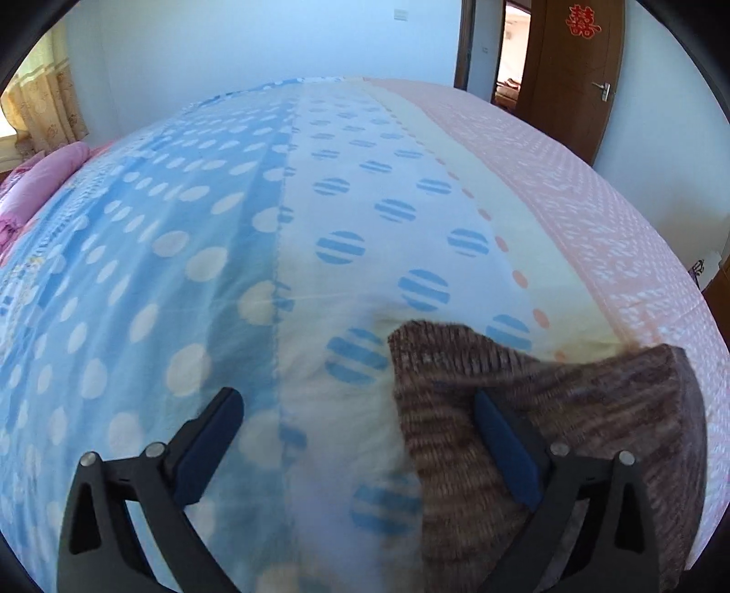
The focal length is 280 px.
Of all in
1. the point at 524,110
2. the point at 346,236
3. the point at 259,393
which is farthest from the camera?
the point at 524,110

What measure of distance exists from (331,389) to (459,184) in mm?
212

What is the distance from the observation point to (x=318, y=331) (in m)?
0.13

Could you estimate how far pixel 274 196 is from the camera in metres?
0.20

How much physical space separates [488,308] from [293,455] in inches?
4.77

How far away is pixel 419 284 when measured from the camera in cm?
15.0

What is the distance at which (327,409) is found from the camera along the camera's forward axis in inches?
4.25

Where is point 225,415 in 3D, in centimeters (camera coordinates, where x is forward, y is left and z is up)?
(8.8, 4.7, -3.9)

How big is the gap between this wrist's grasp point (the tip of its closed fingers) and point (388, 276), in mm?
60

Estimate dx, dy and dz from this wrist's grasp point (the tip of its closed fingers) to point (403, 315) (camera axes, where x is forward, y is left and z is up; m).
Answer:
(0.007, -0.023, 0.032)

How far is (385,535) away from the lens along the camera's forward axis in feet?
0.25

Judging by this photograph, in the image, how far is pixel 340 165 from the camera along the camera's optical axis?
23.9 cm

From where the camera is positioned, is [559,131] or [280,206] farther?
[559,131]

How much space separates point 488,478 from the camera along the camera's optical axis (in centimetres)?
7.9

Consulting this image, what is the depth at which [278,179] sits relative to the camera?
8.80 inches

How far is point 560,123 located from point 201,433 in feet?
8.52

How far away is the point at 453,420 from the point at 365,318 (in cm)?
6.4

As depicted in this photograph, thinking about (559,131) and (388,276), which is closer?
(388,276)

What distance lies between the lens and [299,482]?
3.49 inches

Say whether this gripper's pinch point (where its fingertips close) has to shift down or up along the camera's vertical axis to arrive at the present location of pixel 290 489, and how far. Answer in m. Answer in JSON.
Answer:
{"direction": "down", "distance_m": 0.033}

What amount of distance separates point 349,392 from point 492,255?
129 mm

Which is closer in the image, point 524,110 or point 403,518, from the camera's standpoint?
point 403,518

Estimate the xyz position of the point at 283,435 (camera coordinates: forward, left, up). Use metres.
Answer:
(0.100, 0.029, -0.051)

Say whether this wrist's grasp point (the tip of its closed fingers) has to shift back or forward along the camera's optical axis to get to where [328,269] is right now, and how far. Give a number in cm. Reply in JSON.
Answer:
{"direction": "forward", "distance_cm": 2.5}

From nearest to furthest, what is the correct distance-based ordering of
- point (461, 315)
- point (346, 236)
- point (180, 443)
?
point (180, 443), point (461, 315), point (346, 236)

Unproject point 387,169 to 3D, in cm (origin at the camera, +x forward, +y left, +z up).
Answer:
(23.7, -2.9, 13.1)
